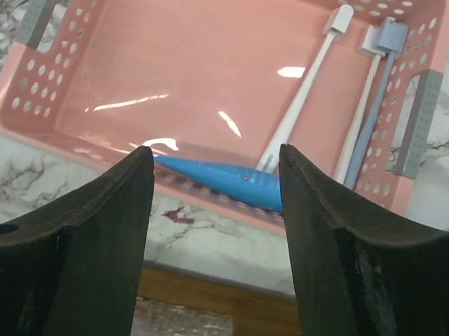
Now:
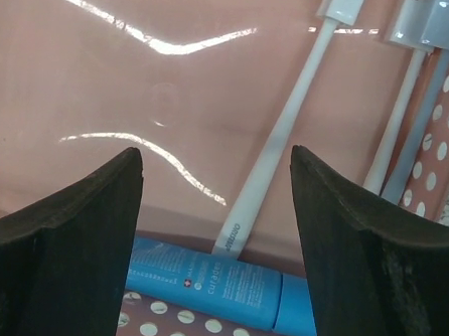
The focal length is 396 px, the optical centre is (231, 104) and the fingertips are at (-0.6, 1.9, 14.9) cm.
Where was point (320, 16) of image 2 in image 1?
[325, 33]
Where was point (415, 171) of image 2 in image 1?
[378, 120]
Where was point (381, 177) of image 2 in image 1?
[359, 125]
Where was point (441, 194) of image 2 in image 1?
[394, 119]
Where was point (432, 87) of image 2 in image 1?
[385, 74]
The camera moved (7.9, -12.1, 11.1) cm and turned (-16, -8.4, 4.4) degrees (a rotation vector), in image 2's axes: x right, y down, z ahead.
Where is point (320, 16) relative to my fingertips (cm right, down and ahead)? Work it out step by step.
Match in image 1: (325, 33)
Lens distortion: small
With the camera's turn undone = (325, 33) rotated by (16, 8.4, -4.4) degrees = (391, -109)
Parallax in y = -109 − 16 = -125 px
Pixels from centre = -109 − 104 = -213 px
Depth = (focal length × move down − pixels from centre × move ahead) ÷ parallax = (396 × (-12.1) − (-213) × 11.1) ÷ (-125) = (-4791.6 − (-2364.3)) ÷ (-125) = -2427.3 ÷ (-125) = 19.4 cm
Right of the camera = (x − centre x) × depth ÷ focal length = (320 − 231) × 19.4 ÷ 396 = 4.4 cm
Down from the camera = (y − centre y) × depth ÷ focal length = (16 − 104) × 19.4 ÷ 396 = -4.3 cm
From the fingertips = (right, down, depth) − fingertips = (4.4, -4.3, 19.4) − (-0.6, 1.9, 14.9) = (5.0, -6.2, 4.5) cm
Is that point where the fingertips would close? no
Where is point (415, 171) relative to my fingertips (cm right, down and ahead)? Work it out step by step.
Match in image 1: (378, 120)
Lens distortion: small
With the camera's turn undone = (378, 120) rotated by (16, 8.4, -4.4) degrees = (452, -11)
Parallax in y = -11 − 171 = -182 px
Pixels from centre = -11 − 104 = -115 px
Depth = (focal length × move down − pixels from centre × move ahead) ÷ parallax = (396 × (-12.1) − (-115) × 11.1) ÷ (-182) = (-4791.6 − (-1276.5)) ÷ (-182) = -3515.1 ÷ (-182) = 19.3 cm
Right of the camera = (x − centre x) × depth ÷ focal length = (415 − 231) × 19.3 ÷ 396 = 9.0 cm
Down from the camera = (y − centre y) × depth ÷ focal length = (171 − 104) × 19.3 ÷ 396 = 3.3 cm
From the fingertips = (right, down, depth) − fingertips = (9.0, 3.3, 19.3) − (-0.6, 1.9, 14.9) = (9.6, 1.4, 4.4) cm
Is that point where the fingertips would close? no
